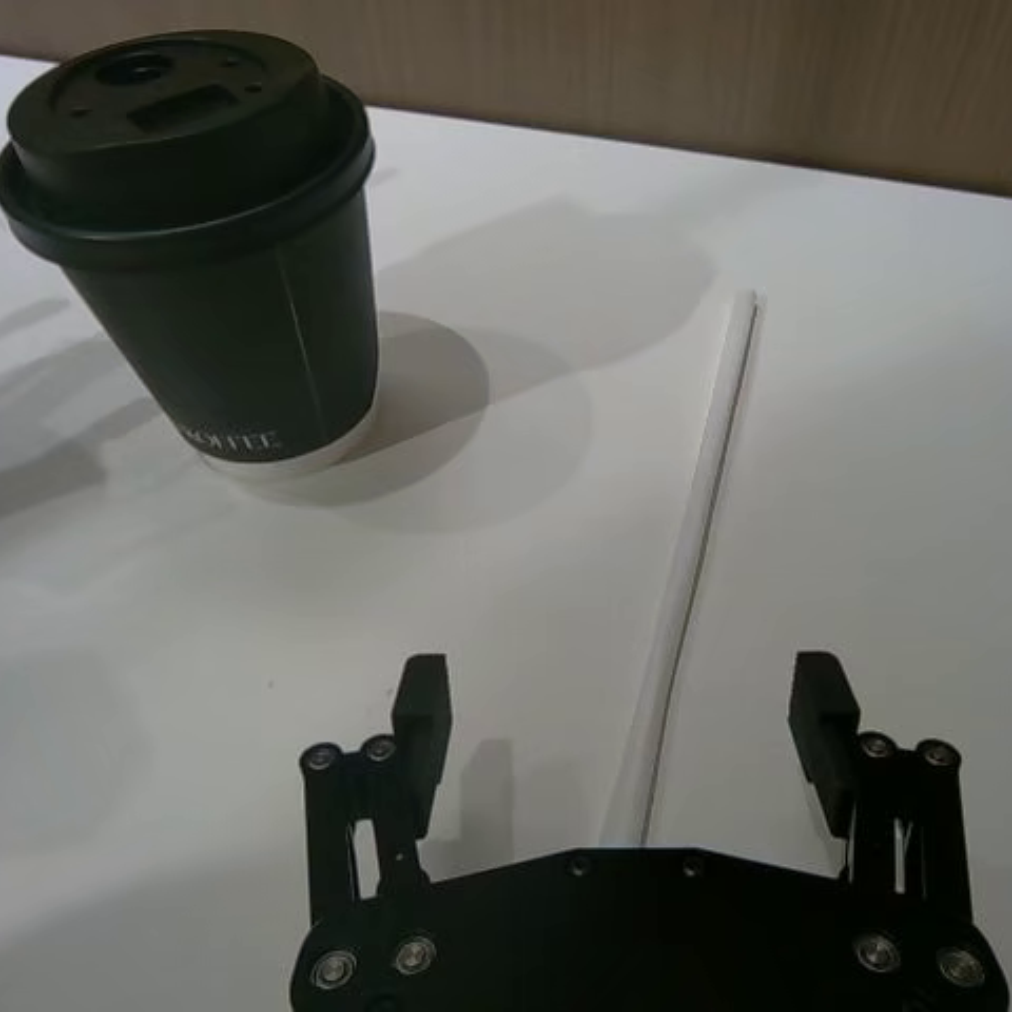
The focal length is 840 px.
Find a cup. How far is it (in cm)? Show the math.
Pixel: (182, 167)
Endpoints: (44, 259), (367, 251)
Size in the image = sqrt((367 - 44)^2 + (259 - 251)^2) = 323 px
True size ≈ 7.6 cm
Distance = focal length * true size / size in the image = 840 * 7.6 / 323 = 19.8 cm
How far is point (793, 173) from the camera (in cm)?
37.8
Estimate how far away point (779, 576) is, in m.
0.236
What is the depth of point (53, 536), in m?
0.255
